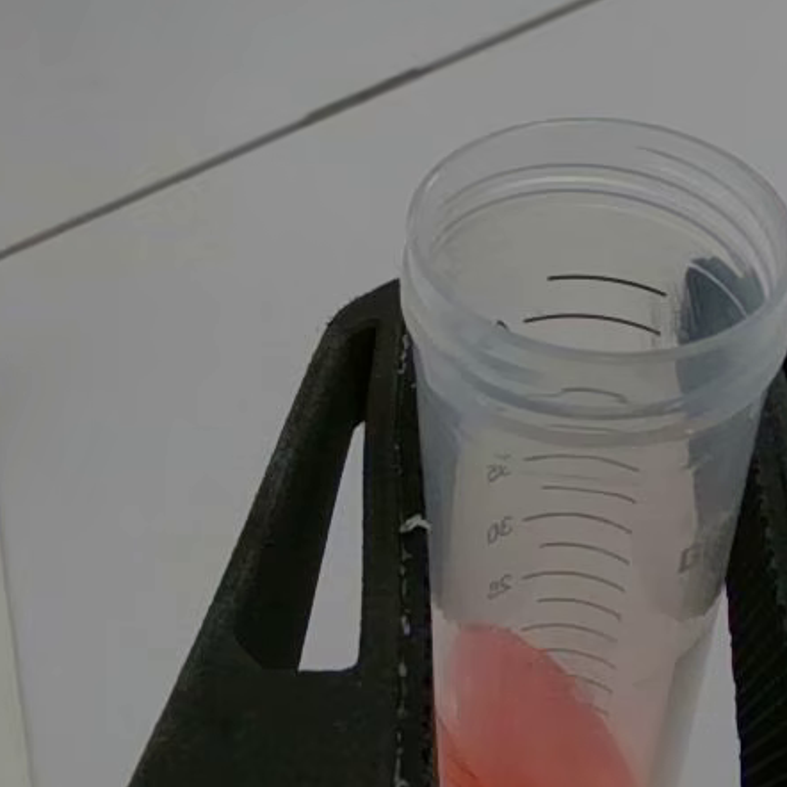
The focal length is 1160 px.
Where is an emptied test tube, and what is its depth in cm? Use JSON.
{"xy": [536, 381], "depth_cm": 9.4}
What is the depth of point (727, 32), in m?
0.37
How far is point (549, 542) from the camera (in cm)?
10.2
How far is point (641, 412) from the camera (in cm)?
9.4
